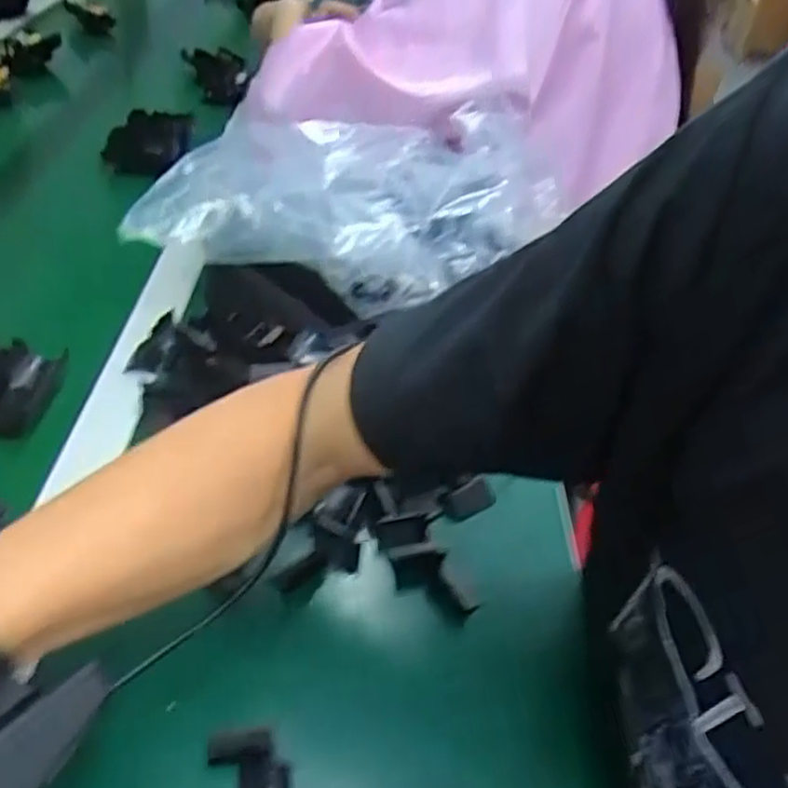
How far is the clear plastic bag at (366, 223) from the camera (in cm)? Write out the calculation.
Opposite edges: (117, 232), (558, 200)
True size ~ 35.6 cm
Size in the image = sqrt((558 - 117)**2 + (232 - 200)**2) = 442 px
Focal length ~ 730 px
Distance = focal length * true size / size in the image = 730 * 35.6 / 442 = 58.8 cm
